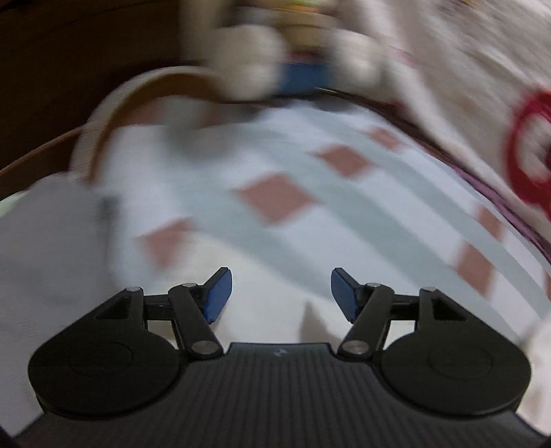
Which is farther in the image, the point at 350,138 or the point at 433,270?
the point at 350,138

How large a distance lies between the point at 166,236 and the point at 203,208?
5.2cm

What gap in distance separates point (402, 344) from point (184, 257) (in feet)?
0.697

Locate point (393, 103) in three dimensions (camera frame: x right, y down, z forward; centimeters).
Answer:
(23.7, -23.0, 46.0)

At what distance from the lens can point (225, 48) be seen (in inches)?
11.63

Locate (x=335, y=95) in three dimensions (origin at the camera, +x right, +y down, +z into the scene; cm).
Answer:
(12.5, -26.4, 52.0)

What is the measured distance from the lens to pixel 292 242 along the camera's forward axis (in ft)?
0.860

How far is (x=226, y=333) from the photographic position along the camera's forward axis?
0.193 m

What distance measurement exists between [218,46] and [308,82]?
0.629 ft

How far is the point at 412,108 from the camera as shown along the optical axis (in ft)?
1.402

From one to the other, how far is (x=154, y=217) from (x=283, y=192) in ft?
0.498

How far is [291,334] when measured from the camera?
19.9cm

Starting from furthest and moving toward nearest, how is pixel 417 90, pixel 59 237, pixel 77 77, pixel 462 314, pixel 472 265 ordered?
pixel 417 90
pixel 472 265
pixel 77 77
pixel 59 237
pixel 462 314

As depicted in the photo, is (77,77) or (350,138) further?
(350,138)

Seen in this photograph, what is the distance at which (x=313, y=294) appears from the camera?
8.92 inches

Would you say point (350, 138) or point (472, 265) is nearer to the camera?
point (472, 265)

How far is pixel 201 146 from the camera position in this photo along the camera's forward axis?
34.2 centimetres

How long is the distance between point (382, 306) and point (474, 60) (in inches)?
19.40

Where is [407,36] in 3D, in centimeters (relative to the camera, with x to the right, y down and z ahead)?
(25.8, -35.7, 37.7)

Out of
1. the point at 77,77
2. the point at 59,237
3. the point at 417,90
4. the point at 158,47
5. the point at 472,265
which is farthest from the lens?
the point at 417,90

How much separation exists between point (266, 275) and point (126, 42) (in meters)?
0.289

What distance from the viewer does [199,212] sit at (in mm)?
270

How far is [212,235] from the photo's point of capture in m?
0.253
